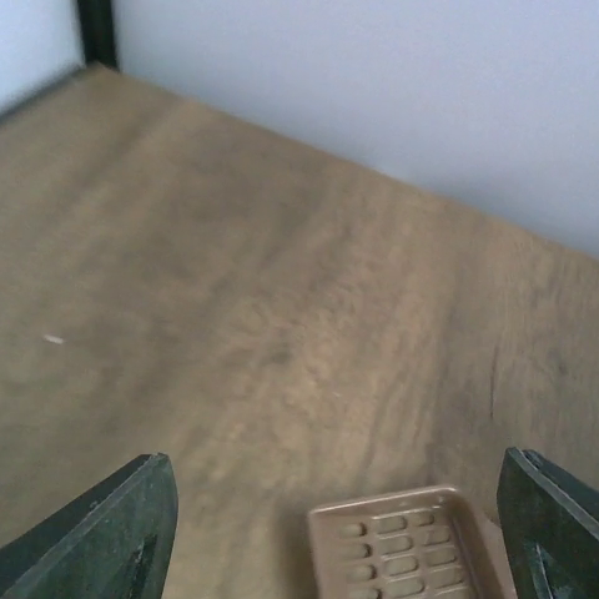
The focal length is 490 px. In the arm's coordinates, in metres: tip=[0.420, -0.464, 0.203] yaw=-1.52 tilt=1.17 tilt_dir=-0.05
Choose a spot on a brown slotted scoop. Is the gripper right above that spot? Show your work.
Brown slotted scoop: pixel (419, 543)
Where the gripper would land: below the picture
Offset right in the picture ≈ 0.091 m
Offset up in the picture ≈ 0.044 m
Picture right, in the arm's axes = (cos(yaw), sin(yaw)) = (cos(-1.52), sin(-1.52)) = (0.051, -0.999)
Picture up, in the arm's axes = (-sin(yaw), cos(yaw)) = (0.999, 0.051)
Move = offset right · picture right + offset up · picture up = 0.091 · (0.051, -0.999) + 0.044 · (0.999, 0.051) = (0.049, -0.089) m
Goal = tip + move = (0.420, -0.464) + (0.049, -0.089) = (0.469, -0.553) m
Length of the move = √(0.049² + (-0.089)²) = 0.102 m
Lined up (within 0.02 m)? 0.102 ≥ 0.02, so no
